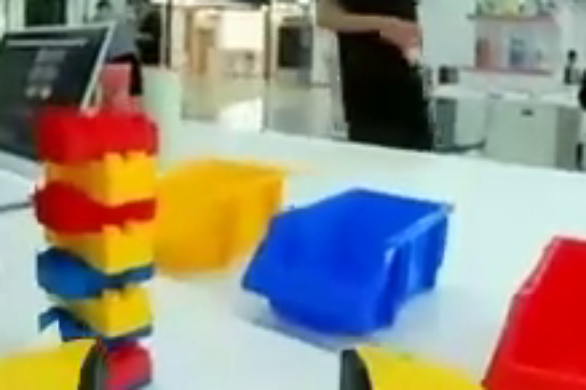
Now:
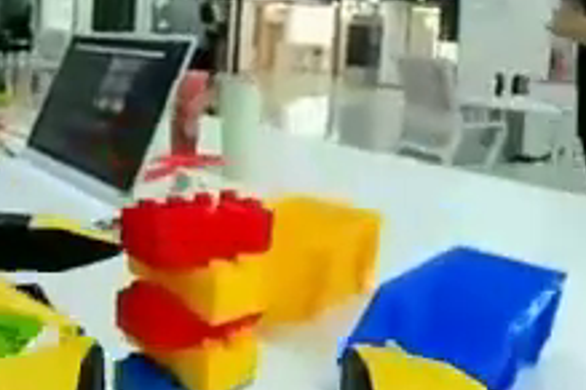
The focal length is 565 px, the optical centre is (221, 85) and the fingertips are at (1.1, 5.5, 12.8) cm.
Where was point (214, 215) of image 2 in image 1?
[108, 117]
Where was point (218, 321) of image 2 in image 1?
[113, 204]
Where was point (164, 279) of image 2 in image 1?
[69, 175]
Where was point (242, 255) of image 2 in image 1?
[132, 151]
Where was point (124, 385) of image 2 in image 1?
[43, 276]
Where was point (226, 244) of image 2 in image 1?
[119, 141]
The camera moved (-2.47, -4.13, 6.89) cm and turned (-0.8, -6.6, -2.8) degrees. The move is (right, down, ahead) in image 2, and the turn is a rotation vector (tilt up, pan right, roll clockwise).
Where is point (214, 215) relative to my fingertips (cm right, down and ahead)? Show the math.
In image 1: (108, 117)
Lens distortion: small
Without the rotation = (108, 117) rotated by (0.8, 6.6, 2.8) degrees = (173, 105)
Disparity in y = 105 - 215 = -110 px
Pixels from centre = 105 - 85 = 20 px
Depth = (focal length * move down - pixels from centre * move ahead) / disparity = (565 * (-4.13) - 20 * 6.89) / (-110) = (-2333.45 - 137.8) / (-110) = -2471.25 / (-110) = 22.5 cm
Right of the camera = (x - centre x) * depth / focal length = (214 - 221) * 22.5 / 565 = -0.3 cm
Down from the camera = (y - centre y) * depth / focal length = (215 - 85) * 22.5 / 565 = 5.2 cm
Offset = (right, down, depth) - fingertips = (-0.3, 5.2, 22.5) - (1.1, 5.5, 12.8) = (-1.4, -0.3, 9.7) cm
Between the fingers? no
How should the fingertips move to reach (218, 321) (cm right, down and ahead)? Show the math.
In image 1: (113, 204)
Lens distortion: too large to triangulate
Estimated depth ~ 21.6 cm
Right of the camera ~ -0.1 cm
Down from the camera ~ 9.7 cm
Offset = (right, down, depth) - fingertips = (-0.1, 9.7, 21.6) - (1.1, 5.5, 12.8) = (-1.2, 4.2, 8.8) cm
Between the fingers? no
